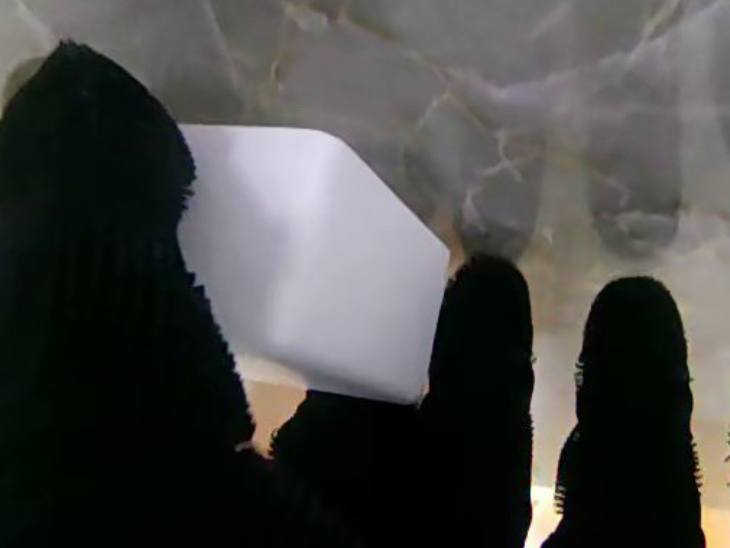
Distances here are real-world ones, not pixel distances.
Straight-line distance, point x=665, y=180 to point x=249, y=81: 69 millimeters.
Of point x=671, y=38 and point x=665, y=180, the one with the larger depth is point x=665, y=180.
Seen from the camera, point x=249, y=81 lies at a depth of 117 millimeters.
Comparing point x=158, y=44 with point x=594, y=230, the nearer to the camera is point x=158, y=44.
